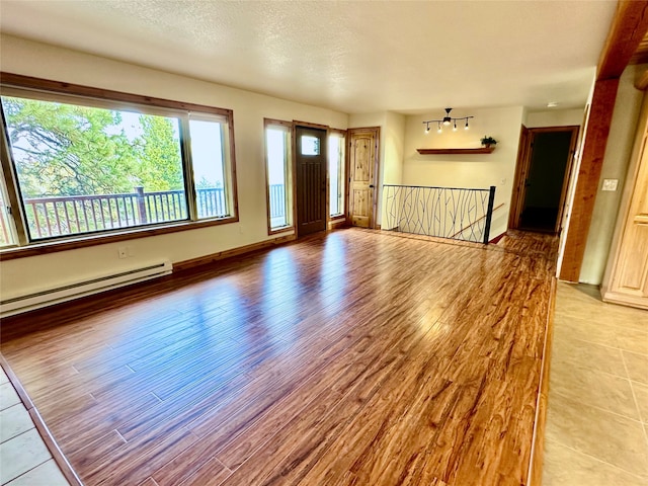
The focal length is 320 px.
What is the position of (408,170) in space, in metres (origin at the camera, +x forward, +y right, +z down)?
(7.59, 2.03, -1.74)

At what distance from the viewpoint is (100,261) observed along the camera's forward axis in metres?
3.54

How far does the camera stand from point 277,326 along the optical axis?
2822 millimetres

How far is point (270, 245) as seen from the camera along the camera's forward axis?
5.60m

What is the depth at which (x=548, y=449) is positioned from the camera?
163 centimetres

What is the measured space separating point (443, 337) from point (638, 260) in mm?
2197

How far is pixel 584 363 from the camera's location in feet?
7.59

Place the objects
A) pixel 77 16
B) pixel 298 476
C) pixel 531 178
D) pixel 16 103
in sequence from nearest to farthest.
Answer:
pixel 298 476 → pixel 77 16 → pixel 16 103 → pixel 531 178

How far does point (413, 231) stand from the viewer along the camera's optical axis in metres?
7.96

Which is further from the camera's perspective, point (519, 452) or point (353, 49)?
point (353, 49)

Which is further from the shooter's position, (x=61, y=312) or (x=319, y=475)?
(x=61, y=312)

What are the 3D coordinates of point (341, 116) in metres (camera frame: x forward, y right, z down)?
(6.86, 0.38, -2.73)

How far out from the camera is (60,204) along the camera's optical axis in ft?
11.0

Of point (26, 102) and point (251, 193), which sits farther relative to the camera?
point (251, 193)

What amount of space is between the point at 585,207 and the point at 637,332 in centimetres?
144

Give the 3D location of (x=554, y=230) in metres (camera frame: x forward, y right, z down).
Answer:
(6.84, 4.98, -0.27)

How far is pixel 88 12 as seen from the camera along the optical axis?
7.57ft

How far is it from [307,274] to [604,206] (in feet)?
11.5

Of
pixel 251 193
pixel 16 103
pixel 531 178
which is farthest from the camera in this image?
pixel 531 178

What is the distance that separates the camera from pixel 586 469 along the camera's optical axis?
1.52 metres

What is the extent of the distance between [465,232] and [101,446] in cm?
737

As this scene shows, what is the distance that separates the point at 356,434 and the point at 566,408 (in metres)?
1.29

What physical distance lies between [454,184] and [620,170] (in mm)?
3701
